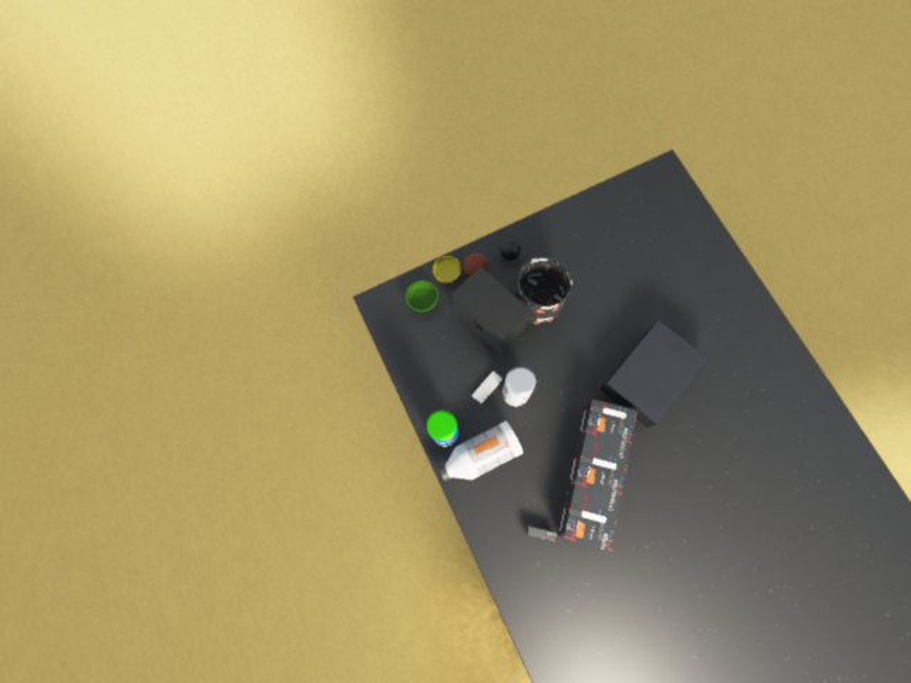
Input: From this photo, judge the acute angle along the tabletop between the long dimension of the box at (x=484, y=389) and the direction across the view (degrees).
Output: 49
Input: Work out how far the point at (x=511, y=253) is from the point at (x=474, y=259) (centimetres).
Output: 8
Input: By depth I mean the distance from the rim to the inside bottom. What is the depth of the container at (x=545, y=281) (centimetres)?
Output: 11
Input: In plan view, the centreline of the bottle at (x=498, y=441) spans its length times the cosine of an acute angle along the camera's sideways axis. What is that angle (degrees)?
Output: 27
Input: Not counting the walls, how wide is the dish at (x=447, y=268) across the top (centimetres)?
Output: 6
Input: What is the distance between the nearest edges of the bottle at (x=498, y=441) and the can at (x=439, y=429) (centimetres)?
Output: 1
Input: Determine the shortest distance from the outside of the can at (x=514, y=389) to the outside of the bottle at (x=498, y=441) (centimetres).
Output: 4
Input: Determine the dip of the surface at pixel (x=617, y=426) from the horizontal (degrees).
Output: 0
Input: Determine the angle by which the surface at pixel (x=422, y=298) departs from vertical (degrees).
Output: 89
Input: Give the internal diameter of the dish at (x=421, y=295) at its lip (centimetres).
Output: 6
